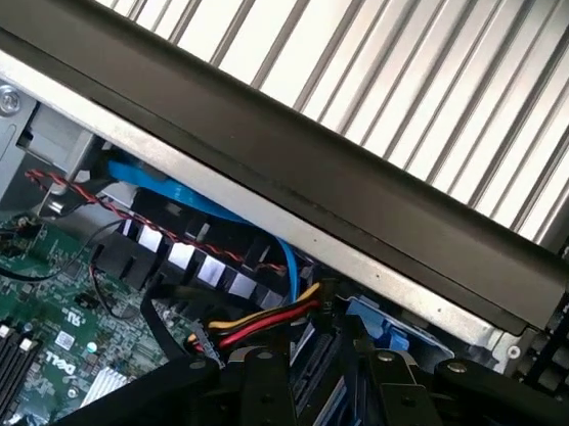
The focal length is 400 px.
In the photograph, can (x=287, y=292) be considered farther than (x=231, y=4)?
No

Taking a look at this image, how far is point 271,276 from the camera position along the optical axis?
0.755 feet

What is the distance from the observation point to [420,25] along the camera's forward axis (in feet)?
1.101

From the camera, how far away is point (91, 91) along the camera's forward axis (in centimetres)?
16.4

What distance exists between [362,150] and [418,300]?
0.211ft

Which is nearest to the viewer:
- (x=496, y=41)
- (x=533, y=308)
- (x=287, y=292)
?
(x=533, y=308)

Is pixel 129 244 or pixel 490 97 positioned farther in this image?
pixel 490 97

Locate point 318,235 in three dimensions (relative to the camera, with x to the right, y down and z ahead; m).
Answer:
(0.014, 0.009, 0.160)

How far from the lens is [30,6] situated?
165 mm

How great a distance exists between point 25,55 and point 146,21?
7.73 inches

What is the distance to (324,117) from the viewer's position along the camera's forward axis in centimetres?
33.4

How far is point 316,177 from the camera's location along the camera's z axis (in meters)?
0.158

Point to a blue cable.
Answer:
[200, 199]

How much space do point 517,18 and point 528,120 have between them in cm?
8.5

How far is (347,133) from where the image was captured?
0.333 metres

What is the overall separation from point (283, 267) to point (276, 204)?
0.073 metres

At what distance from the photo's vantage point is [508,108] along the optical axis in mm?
333

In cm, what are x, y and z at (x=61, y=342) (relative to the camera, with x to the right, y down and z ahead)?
(-18.0, 10.5, 32.3)
